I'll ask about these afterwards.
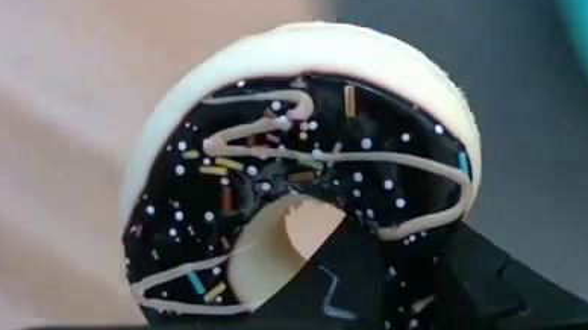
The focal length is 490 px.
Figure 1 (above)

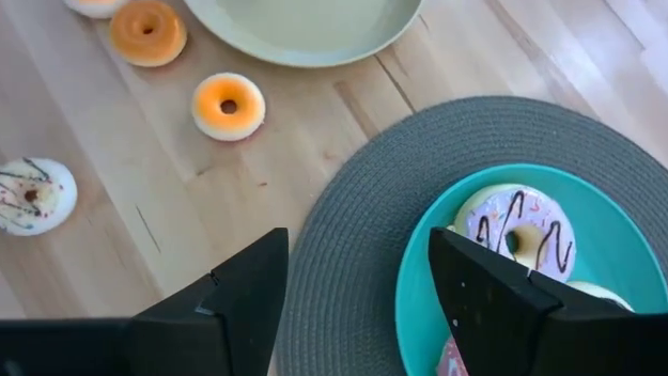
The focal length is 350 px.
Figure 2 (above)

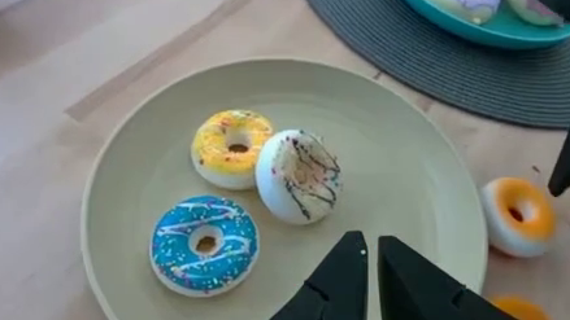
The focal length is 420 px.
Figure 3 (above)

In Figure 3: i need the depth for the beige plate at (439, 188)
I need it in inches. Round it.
9
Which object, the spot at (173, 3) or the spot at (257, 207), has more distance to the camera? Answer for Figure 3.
spot at (173, 3)
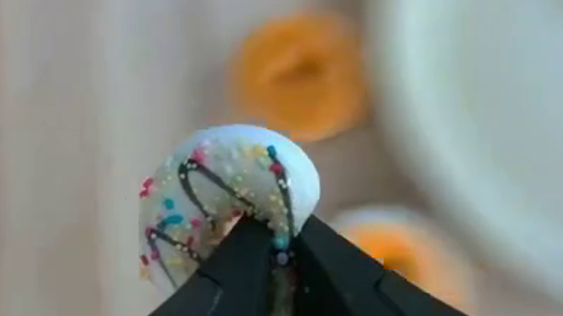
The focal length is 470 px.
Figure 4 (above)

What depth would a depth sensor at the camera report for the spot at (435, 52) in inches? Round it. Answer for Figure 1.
6
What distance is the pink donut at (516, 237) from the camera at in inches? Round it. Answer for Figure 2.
9
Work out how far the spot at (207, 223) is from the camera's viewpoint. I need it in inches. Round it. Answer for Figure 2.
9
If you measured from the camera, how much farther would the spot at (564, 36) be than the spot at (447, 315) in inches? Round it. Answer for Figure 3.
10
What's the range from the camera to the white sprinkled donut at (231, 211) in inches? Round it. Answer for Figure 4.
4
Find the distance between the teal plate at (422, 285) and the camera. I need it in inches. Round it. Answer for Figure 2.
9
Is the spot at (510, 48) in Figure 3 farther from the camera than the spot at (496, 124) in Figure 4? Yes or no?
Yes.
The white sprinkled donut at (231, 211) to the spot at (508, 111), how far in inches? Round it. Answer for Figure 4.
5
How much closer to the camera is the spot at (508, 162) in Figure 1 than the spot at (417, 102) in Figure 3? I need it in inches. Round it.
5
